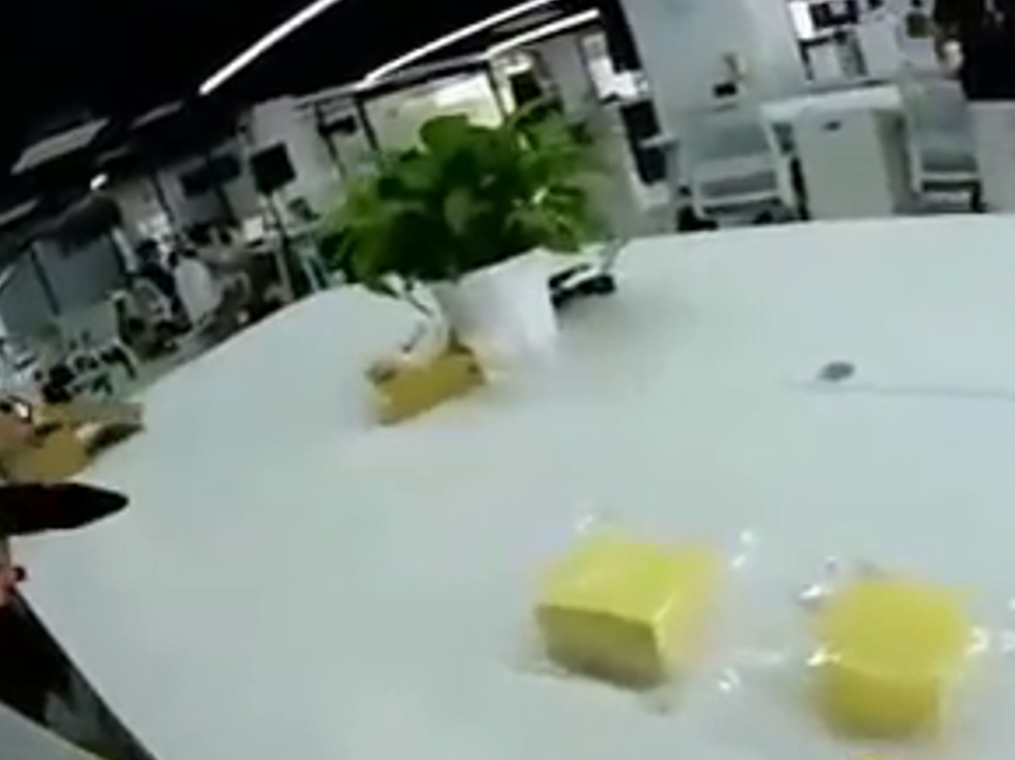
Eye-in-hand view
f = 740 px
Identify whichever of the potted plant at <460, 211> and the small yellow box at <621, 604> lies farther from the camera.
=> potted plant
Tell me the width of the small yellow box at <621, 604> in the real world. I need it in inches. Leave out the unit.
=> 4
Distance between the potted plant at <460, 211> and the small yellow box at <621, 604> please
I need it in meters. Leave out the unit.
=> 0.53
